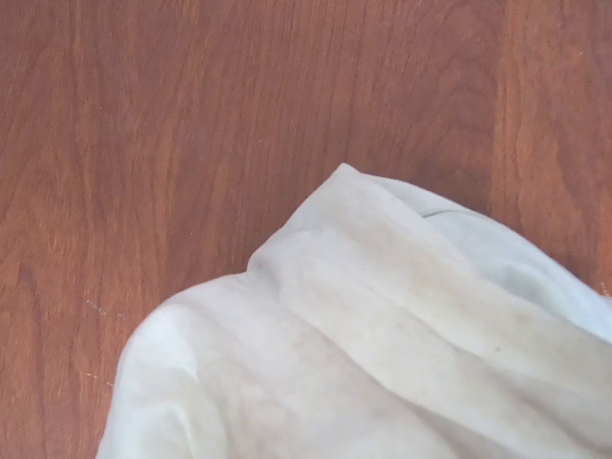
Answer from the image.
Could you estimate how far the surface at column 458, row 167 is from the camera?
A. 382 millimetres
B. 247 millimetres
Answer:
B. 247 millimetres
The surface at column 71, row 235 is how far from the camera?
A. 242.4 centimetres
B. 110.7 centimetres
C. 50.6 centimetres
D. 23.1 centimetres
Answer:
D. 23.1 centimetres
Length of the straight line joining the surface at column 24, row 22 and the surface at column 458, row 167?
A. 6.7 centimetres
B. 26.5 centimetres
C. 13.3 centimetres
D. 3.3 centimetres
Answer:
B. 26.5 centimetres
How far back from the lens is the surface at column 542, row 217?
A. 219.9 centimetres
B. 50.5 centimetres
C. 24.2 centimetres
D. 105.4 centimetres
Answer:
C. 24.2 centimetres
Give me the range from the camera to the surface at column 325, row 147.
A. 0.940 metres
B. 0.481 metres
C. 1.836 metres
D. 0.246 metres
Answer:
D. 0.246 metres
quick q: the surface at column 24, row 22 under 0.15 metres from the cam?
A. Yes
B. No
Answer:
B. No
